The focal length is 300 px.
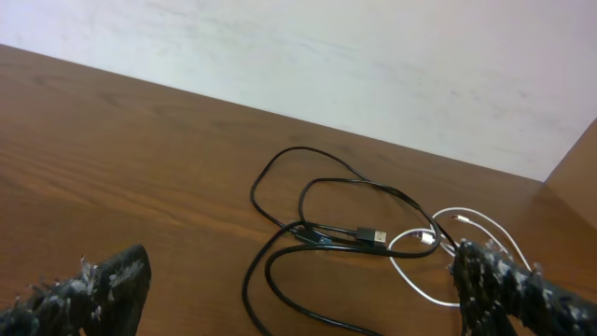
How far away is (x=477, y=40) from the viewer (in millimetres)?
515

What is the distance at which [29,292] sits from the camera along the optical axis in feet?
0.734

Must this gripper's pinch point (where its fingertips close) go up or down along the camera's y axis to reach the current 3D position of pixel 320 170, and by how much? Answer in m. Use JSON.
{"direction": "up", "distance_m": 0.029}

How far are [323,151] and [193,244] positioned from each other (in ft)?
0.913

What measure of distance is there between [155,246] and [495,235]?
44.5cm

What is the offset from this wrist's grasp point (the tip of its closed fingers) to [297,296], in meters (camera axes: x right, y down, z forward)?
(0.001, 0.083, 0.180)

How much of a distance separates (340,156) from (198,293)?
1.079 ft

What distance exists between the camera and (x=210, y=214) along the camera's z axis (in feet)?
1.098

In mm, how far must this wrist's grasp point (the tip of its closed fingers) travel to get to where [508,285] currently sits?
56

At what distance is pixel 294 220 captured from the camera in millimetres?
358

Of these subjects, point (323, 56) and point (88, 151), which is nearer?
point (88, 151)

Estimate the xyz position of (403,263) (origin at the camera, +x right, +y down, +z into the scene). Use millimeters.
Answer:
(122, 109, 340)

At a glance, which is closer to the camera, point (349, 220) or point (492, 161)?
point (349, 220)

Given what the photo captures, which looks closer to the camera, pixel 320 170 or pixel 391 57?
pixel 320 170

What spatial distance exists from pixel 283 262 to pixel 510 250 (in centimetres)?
32.5

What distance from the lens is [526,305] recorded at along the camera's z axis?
0.066m

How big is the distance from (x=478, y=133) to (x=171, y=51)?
2.025 feet

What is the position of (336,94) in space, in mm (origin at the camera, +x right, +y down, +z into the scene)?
(78, -138, 580)

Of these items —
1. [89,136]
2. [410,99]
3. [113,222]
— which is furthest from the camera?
[410,99]

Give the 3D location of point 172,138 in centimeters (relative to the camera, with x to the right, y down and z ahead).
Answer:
(-18.0, -4.1, 44.1)

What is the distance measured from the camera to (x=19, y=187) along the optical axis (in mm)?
302

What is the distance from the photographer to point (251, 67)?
56.4 cm

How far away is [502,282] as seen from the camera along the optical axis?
7.3 centimetres

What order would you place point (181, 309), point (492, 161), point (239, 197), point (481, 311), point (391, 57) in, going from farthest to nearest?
point (492, 161) > point (391, 57) > point (239, 197) > point (181, 309) > point (481, 311)

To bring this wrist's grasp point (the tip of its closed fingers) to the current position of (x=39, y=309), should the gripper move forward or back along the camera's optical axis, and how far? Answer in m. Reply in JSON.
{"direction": "back", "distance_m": 0.034}

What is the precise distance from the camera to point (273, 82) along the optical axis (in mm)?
576

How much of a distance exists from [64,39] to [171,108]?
26.4cm
